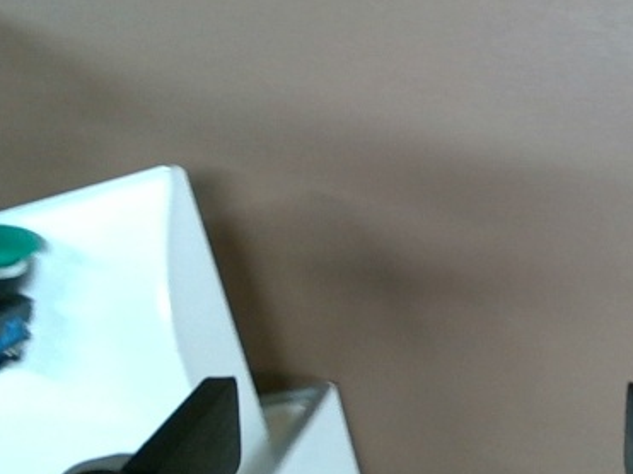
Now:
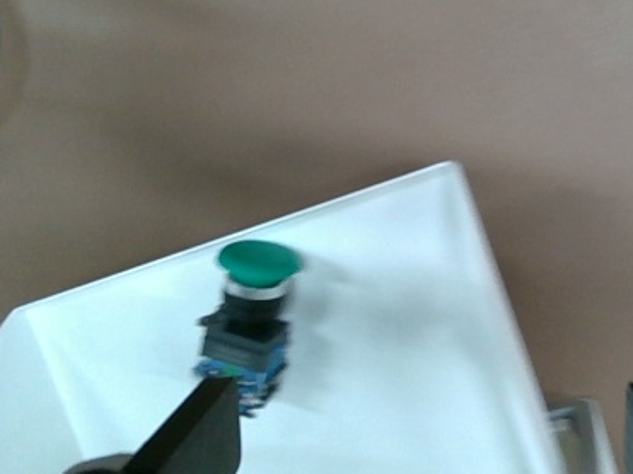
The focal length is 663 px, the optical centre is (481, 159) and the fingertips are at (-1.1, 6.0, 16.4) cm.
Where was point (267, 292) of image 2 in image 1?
[1, 271]
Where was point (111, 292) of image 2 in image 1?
out of view
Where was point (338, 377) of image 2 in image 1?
[74, 349]
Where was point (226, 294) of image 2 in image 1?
out of view
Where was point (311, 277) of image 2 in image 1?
[53, 259]
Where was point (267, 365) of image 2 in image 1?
out of view
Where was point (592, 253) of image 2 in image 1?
[338, 251]
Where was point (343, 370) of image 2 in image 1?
[78, 343]
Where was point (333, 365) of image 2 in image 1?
[67, 338]
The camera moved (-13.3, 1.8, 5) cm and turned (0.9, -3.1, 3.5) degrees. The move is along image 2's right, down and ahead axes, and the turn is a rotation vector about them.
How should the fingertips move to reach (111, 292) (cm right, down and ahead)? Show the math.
In image 1: out of view, so can't triangulate
Depth ≈ 34.7 cm
Right of the camera ≈ -19.6 cm
Down from the camera ≈ 7.0 cm
From the fingertips = (right, down, depth) − fingertips = (-19.6, 7.0, 34.7) − (-1.1, 6.0, 16.4) = (-18.5, 1.0, 18.3) cm
Would closing now pinch that exact spot? no
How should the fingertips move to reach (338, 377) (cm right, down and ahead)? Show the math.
In image 1: (74, 349)
Lens distortion: small
Without the rotation = (74, 349) rotated by (-0.9, 3.1, -3.5) degrees = (132, 377)
Shift in x = 132 − 338 = -206 px
Pixels from centre = 132 − 481 = -349 px
Depth = (focal length × move right − pixels from centre × move ahead) ÷ shift = (663 × (-13.3) − (-349) × 5) ÷ (-206) = (-8817.9 − (-1745)) ÷ (-206) = -7072.9 ÷ (-206) = 34.3 cm
Right of the camera = (x − centre x) × depth ÷ focal length = (338 − 481) × 34.3 ÷ 663 = -7.4 cm
Down from the camera = (y − centre y) × depth ÷ focal length = (377 − 159) × 34.3 ÷ 663 = 11.3 cm
From the fingertips = (right, down, depth) − fingertips = (-7.4, 11.3, 34.3) − (-1.1, 6.0, 16.4) = (-6.3, 5.3, 17.9) cm
Would closing now pinch that exact spot? no
